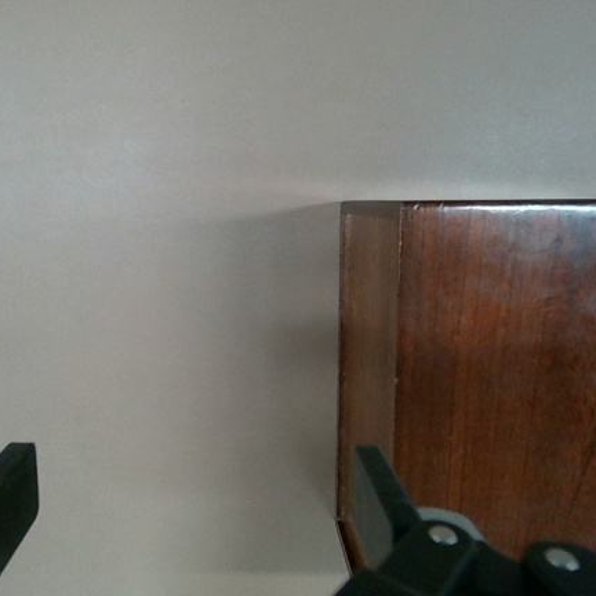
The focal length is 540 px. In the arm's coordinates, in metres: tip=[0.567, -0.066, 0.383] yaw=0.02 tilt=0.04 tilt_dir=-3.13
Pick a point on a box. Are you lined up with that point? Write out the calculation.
Box: pixel (527, 375)
Going straight down, the gripper lands at: (233, 298)
Error right in the picture: about 0.193 m
Error up in the picture: about -0.023 m
Picture right, in the arm's axes = (cos(yaw), sin(yaw)) = (cos(0.02), sin(0.02)) = (1.000, 0.020)
Picture up, in the arm's axes = (-sin(yaw), cos(yaw)) = (-0.020, 1.000)
Move = error right * picture right + error up * picture up = 0.193 * (1.000, 0.020) + (-0.023) * (-0.020, 1.000) = (0.193, -0.019) m
Goal = tip + move = (0.567, -0.066) + (0.193, -0.019) = (0.760, -0.085) m
Length of the move = sqrt(0.193^2 + (-0.019)^2) = 0.194 m
Lined up (within 0.02 m)? 0.194 >= 0.02, so no
